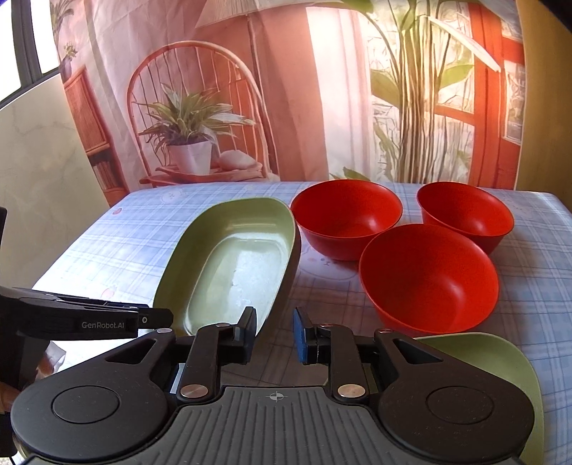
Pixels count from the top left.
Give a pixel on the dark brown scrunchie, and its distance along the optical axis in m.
Can't see any dark brown scrunchie.

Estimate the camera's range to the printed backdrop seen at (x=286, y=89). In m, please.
0.435 meters.

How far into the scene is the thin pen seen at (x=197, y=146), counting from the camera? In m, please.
No thin pen in view.

